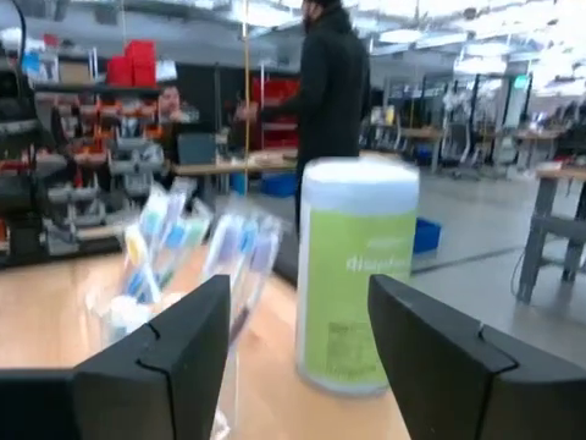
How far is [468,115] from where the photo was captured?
5.690m

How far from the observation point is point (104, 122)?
2097 mm

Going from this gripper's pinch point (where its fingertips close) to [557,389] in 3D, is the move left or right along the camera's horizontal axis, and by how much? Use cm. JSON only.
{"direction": "right", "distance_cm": 3.0}

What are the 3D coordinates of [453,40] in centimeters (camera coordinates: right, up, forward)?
(215.0, 241.6, 549.5)

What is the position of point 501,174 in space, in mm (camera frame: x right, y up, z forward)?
(2899, 642, 5765)

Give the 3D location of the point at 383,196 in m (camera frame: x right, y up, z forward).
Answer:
(0.074, 0.020, 0.331)

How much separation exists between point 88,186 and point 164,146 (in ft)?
1.602

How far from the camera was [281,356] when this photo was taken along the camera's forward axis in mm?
444

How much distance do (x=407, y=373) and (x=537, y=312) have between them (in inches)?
107.87

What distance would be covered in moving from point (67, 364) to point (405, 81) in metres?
5.939

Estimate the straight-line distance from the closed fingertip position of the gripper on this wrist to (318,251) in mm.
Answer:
248

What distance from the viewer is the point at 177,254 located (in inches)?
14.46

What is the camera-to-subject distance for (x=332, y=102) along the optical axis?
1774 millimetres

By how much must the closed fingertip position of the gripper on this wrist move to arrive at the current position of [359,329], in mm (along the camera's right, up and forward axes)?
(58, -79, 251)

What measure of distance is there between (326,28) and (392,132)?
13.939 feet

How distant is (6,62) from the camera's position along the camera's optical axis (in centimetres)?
49.4

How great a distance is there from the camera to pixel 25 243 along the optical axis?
633 millimetres

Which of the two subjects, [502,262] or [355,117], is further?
[502,262]

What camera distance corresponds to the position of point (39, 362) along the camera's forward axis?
40.0cm

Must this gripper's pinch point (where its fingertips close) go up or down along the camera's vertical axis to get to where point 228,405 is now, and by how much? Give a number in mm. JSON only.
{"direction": "down", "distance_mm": 152}

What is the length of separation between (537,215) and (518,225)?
1.750 m

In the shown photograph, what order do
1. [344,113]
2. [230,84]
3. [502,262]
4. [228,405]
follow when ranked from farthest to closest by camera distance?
[230,84], [502,262], [344,113], [228,405]

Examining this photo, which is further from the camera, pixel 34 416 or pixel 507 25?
pixel 507 25

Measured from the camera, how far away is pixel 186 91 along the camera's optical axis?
4.630 m

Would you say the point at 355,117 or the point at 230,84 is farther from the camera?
the point at 230,84

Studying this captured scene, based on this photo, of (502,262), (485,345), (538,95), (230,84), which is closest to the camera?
(485,345)

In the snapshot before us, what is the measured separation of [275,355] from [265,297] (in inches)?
5.58
